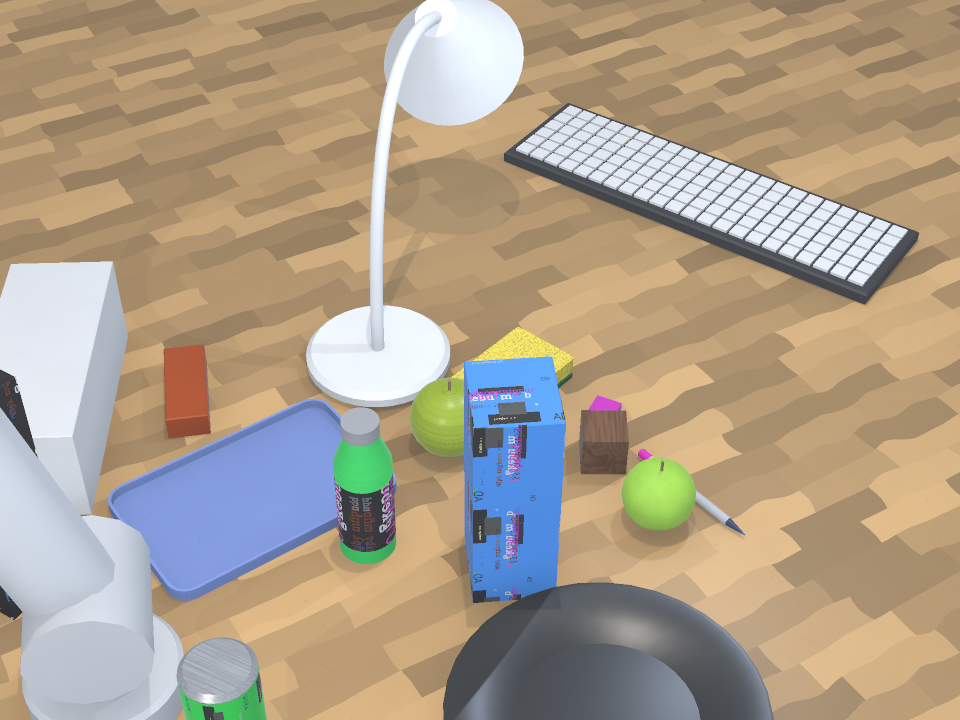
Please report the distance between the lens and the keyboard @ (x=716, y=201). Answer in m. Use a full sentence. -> Seen from the camera, the keyboard @ (x=716, y=201) lies at a depth of 1.56 metres.
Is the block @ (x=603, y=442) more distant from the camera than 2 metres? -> No.
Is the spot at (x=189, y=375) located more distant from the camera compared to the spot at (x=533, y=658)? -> Yes.
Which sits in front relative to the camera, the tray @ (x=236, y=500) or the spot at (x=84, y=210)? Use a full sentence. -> Weighing the tray @ (x=236, y=500) against the spot at (x=84, y=210) for camera distance, the nearer is the tray @ (x=236, y=500).
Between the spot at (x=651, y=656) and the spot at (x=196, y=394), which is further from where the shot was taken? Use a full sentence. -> Depth comparison of the spot at (x=196, y=394) and the spot at (x=651, y=656): the farther is the spot at (x=196, y=394).
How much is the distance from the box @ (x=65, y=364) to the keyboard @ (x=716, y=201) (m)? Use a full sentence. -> The distance from the box @ (x=65, y=364) to the keyboard @ (x=716, y=201) is 0.70 metres.
